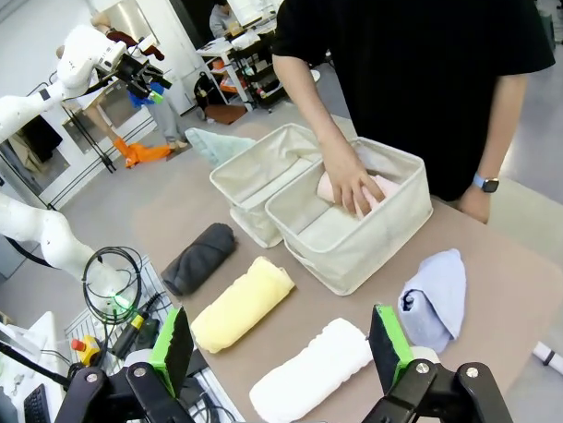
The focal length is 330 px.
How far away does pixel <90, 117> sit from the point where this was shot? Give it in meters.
3.326 m or so.
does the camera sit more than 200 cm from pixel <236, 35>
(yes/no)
yes
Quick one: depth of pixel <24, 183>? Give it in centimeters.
Close to 337.0 cm.
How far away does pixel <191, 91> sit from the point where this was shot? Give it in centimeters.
Its depth is about 422.8 cm.
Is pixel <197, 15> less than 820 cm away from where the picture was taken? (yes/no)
yes
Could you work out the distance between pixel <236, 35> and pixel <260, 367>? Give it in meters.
Looks like 3.279 m.
